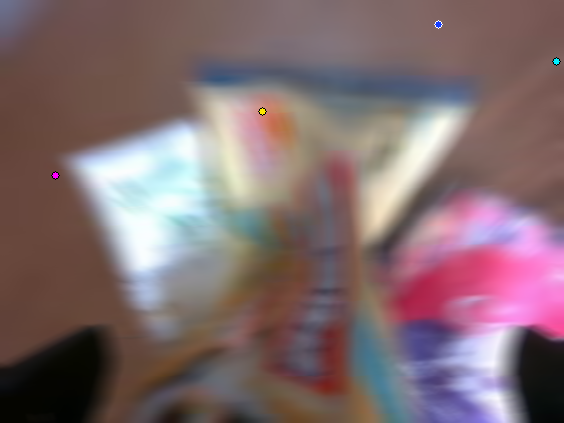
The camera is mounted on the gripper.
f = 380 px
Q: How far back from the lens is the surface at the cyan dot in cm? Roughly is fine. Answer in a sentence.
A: The depth is 19 cm.
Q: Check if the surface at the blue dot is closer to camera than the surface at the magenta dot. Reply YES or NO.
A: YES
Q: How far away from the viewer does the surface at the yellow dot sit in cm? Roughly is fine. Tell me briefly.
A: About 22 cm from the camera.
